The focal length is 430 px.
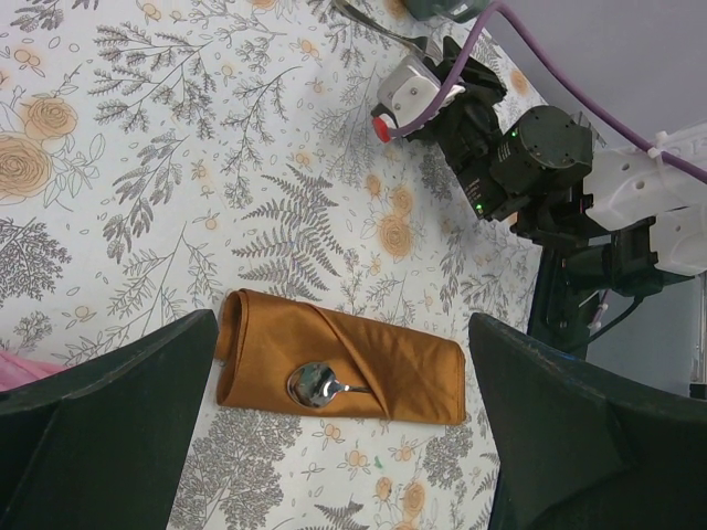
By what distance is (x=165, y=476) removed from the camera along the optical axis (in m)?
0.110

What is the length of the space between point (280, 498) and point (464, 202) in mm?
368

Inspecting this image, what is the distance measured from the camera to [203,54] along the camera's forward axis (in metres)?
0.353

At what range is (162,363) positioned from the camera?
0.108 meters

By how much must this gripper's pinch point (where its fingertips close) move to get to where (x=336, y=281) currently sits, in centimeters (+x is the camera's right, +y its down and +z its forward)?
(-0.6, -0.7, 24.3)

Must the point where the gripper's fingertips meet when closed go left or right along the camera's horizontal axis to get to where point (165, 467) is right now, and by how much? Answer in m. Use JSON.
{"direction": "left", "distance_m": 0.045}

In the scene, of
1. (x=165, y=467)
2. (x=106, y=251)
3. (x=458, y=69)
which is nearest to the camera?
(x=165, y=467)

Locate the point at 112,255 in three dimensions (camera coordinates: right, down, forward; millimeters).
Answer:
(-158, -9, 292)

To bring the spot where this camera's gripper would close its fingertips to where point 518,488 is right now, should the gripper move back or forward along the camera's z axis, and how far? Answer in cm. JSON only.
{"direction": "back", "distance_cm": 4.2}

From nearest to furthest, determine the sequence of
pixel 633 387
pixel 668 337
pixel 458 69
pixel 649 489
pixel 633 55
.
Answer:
pixel 649 489
pixel 633 387
pixel 458 69
pixel 633 55
pixel 668 337

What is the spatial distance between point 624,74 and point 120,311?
2.428 ft

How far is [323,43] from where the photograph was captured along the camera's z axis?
0.427 metres

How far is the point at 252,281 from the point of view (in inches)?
13.65

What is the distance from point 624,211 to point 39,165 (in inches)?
18.00

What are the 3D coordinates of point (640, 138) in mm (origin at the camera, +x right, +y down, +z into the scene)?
(254, -112, 368)

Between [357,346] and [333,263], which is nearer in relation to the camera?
[357,346]

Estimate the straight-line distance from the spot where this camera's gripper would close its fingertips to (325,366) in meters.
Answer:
0.208

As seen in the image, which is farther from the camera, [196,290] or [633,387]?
[196,290]

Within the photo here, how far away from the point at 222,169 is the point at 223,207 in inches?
1.23

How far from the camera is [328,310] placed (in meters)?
0.363

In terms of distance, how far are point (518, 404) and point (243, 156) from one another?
30.9cm

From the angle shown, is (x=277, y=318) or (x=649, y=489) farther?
(x=277, y=318)

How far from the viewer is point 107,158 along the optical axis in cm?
30.0

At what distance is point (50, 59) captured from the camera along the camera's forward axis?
0.289 meters

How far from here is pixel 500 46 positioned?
24.58 inches

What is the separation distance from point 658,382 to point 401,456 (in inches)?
23.90

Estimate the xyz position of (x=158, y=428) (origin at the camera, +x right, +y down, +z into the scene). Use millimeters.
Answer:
(-46, 39, 106)
